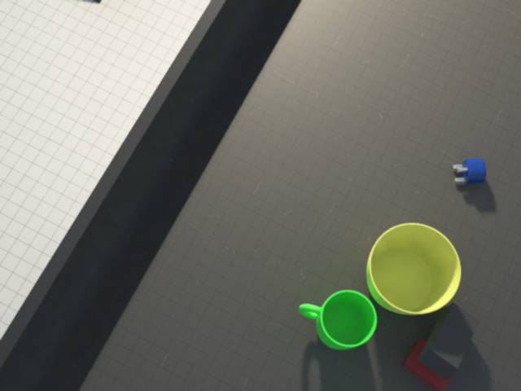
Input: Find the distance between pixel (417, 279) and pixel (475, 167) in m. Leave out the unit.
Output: 0.197
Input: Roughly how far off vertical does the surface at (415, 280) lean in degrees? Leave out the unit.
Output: 90
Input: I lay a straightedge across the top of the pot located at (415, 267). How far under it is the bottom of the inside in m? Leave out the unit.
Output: 0.092
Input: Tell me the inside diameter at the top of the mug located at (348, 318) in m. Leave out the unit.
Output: 0.071
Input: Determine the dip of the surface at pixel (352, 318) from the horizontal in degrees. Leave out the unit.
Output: 0
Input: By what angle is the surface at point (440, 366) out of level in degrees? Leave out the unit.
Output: 63
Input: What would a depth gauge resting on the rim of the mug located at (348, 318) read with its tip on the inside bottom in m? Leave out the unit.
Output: 0.085
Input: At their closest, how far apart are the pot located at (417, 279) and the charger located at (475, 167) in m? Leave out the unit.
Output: 0.128
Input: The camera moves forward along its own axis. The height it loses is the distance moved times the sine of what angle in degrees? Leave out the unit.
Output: 73
